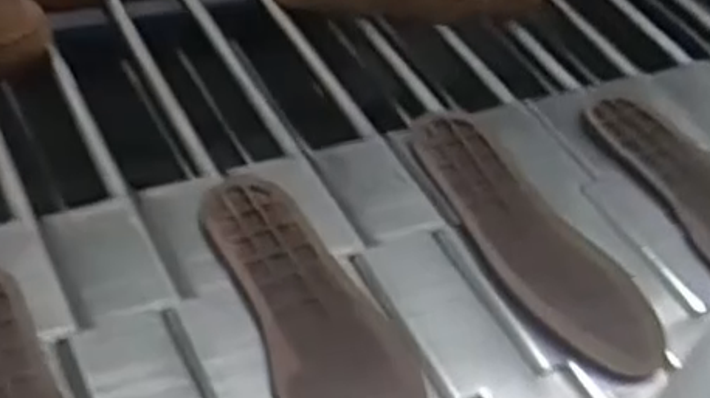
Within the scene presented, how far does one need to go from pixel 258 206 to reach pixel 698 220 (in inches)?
11.82

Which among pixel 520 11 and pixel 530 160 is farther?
pixel 520 11

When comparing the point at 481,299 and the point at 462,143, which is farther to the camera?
the point at 462,143

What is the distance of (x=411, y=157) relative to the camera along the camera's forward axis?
0.702 metres

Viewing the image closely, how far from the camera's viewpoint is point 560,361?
0.595 metres

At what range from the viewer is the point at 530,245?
2.160ft

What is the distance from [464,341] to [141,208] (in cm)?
22.1

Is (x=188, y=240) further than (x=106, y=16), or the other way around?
(x=106, y=16)

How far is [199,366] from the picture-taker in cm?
55.5

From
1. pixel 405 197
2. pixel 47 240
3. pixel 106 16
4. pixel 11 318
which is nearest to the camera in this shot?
pixel 11 318

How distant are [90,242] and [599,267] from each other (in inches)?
12.71

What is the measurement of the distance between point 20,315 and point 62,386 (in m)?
0.052

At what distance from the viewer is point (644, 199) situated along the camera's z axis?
706mm

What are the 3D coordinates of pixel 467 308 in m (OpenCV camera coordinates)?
(0.070, 0.069, 0.620)

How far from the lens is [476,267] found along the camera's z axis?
2.116 ft

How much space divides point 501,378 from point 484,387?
0.044 ft

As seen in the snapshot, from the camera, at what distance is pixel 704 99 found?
2.797 ft

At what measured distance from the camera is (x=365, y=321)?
22.78 inches

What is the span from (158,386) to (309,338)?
0.292ft

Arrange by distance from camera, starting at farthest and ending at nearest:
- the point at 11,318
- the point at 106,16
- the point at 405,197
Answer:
the point at 106,16, the point at 405,197, the point at 11,318

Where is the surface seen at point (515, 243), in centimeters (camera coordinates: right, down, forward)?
(10.6, 3.0, 65.9)

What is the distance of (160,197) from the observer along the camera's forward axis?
643 mm

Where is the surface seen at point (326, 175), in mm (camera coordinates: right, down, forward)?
(-20, -16, 686)
